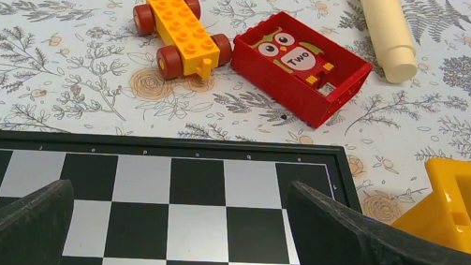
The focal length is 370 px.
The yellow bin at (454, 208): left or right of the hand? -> The yellow bin at (454, 208)? right.
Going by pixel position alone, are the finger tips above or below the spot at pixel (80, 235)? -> In the image, the finger tips are above the spot at pixel (80, 235).
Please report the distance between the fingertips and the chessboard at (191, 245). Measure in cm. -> About 7.5 cm from the chessboard at (191, 245).
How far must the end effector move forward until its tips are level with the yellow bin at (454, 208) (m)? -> The yellow bin at (454, 208) is 0.006 m ahead.
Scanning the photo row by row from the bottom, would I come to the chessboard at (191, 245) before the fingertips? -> Yes.
